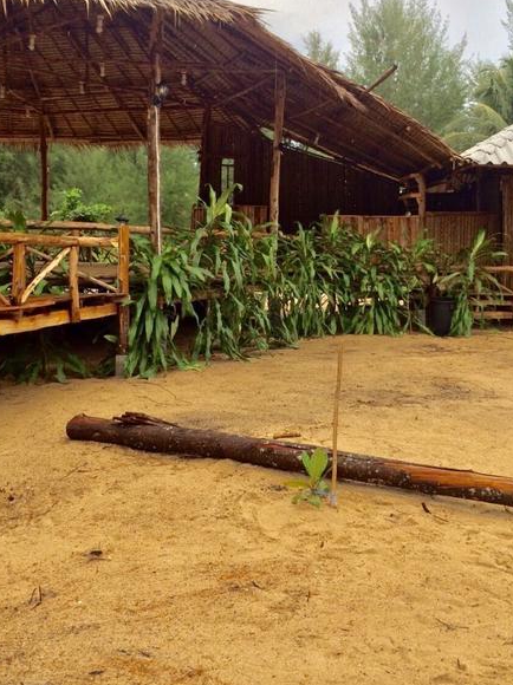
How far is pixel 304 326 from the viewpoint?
342 inches

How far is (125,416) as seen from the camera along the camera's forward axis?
423 centimetres

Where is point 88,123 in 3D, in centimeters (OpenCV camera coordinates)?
(-285, -372, 1153)

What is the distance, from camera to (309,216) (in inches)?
461

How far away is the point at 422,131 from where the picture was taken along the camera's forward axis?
30.2 feet

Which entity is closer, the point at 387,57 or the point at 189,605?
the point at 189,605

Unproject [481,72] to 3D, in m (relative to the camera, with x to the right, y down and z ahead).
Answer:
(8.51, -10.22, 24.96)

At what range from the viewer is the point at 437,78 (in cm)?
2636

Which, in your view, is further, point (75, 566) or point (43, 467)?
point (43, 467)

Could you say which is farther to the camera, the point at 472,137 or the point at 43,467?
the point at 472,137

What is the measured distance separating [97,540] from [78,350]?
4.31m

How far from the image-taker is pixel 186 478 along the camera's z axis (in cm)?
379

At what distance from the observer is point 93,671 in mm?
2183

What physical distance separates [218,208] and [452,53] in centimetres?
2372

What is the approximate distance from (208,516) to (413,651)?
131cm

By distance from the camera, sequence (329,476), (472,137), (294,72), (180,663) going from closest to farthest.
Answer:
1. (180,663)
2. (329,476)
3. (294,72)
4. (472,137)

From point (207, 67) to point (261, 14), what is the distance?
1.96 meters

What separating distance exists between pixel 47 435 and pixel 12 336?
2338mm

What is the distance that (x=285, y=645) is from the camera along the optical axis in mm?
2326

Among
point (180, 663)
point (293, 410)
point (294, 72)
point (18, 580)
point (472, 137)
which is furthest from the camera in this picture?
point (472, 137)

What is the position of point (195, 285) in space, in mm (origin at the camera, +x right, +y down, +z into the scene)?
(-620, -590, 6981)

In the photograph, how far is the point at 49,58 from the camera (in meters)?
9.21

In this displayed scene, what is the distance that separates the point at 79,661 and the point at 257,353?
5440 mm
